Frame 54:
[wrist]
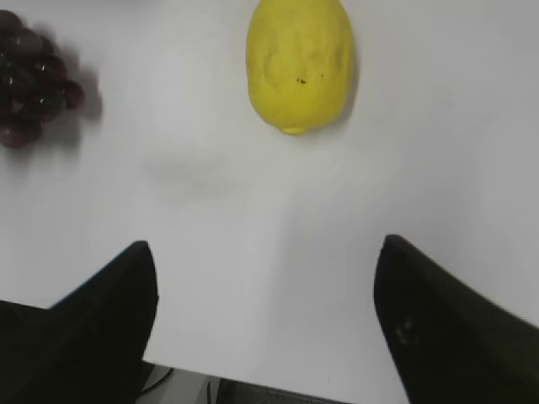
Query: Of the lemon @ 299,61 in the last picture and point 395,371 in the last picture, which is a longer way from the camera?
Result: point 395,371 in the last picture
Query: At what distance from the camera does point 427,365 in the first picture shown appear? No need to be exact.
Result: 4 inches
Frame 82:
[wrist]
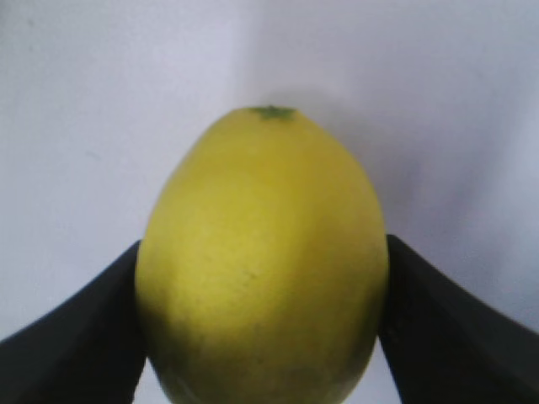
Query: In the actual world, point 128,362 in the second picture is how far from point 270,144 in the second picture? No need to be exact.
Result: 2 inches
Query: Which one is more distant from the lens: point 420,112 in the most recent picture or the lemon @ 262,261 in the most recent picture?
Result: point 420,112 in the most recent picture
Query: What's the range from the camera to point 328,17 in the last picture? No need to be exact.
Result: 5 inches
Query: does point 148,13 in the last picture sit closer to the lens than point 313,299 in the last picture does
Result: no
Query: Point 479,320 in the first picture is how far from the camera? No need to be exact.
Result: 3 inches
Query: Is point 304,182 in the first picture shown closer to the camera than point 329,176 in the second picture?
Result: no
